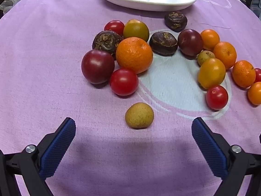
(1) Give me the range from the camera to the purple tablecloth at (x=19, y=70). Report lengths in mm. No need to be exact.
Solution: 170
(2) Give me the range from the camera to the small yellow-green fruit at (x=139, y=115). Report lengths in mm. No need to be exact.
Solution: 130
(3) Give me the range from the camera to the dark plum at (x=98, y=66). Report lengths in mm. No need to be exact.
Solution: 146
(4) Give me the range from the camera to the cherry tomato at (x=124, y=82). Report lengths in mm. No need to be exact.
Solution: 147
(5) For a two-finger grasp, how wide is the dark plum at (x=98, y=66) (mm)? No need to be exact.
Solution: 36
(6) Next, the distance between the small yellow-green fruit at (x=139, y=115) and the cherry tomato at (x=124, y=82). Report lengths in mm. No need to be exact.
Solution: 39
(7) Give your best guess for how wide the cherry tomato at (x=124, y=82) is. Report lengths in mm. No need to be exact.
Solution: 31
